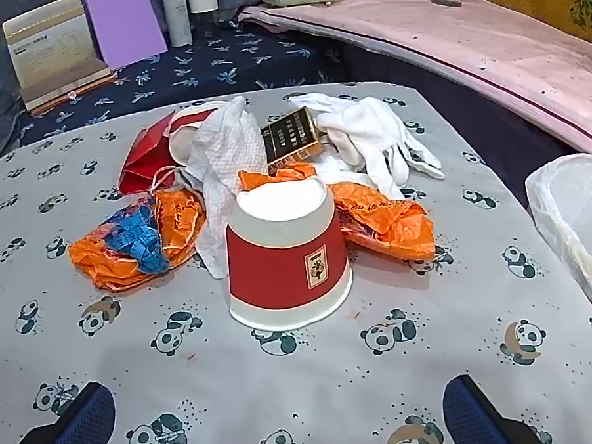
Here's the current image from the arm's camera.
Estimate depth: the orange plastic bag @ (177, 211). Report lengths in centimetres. 31.1
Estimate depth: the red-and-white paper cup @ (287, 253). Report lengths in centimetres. 21.2
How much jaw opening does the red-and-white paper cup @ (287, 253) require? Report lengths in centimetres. 6.9
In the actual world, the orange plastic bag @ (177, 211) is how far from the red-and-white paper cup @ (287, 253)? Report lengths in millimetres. 134
